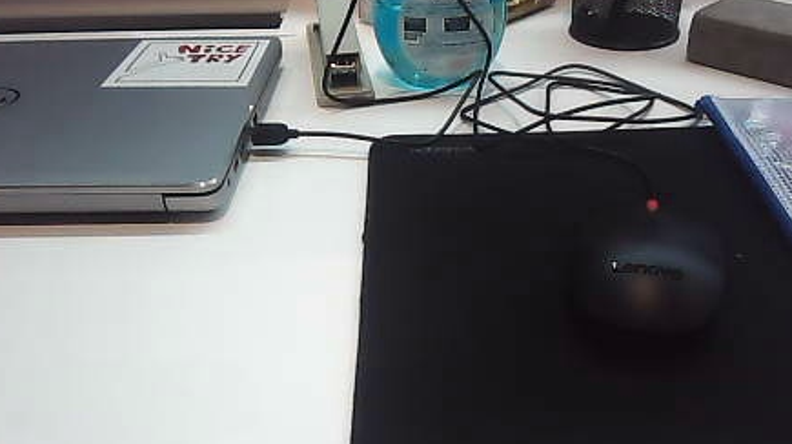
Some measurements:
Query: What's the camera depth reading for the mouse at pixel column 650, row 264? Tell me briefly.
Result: I'd say 323 mm.
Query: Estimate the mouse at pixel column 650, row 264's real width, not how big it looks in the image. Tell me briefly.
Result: Looks like 58 mm.
